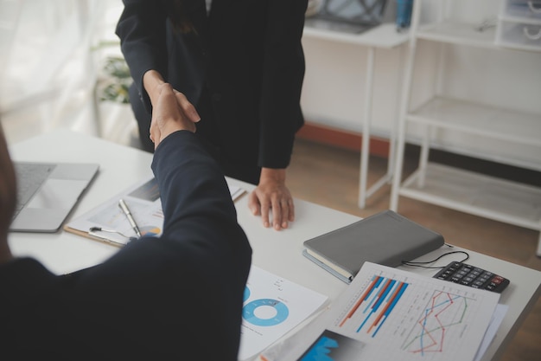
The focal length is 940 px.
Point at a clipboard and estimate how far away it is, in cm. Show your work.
Location: (117, 221)
Edge pixels: (66, 231), (241, 188)
Apparent size = √((241 - 66)² + (231 - 188)²) = 180 px
Real size ≈ 28.8 cm
Distance = focal length × real size / apparent size = 940 × 28.8 / 180 = 150.4 cm
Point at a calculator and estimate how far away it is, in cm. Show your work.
Location: (472, 277)
Edge pixels: (438, 271), (508, 284)
Apparent size = √((508 - 438)² + (284 - 271)²) = 71 px
Real size ≈ 10.1 cm
Distance = focal length × real size / apparent size = 940 × 10.1 / 71 = 133.7 cm
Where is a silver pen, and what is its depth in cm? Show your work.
Location: (129, 216)
Edge pixels: (120, 198), (140, 235)
Apparent size = √((140 - 120)² + (235 - 198)²) = 42 px
Real size ≈ 6.8 cm
Distance = focal length × real size / apparent size = 940 × 6.8 / 42 = 152.2 cm
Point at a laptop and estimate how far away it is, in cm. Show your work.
Location: (48, 193)
Edge pixels: (9, 228), (93, 164)
Apparent size = √((93 - 9)² + (228 - 164)²) = 106 px
Real size ≈ 17.7 cm
Distance = focal length × real size / apparent size = 940 × 17.7 / 106 = 157.0 cm
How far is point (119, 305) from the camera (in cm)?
92.7
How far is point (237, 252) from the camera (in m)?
1.029
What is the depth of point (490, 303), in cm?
125.2
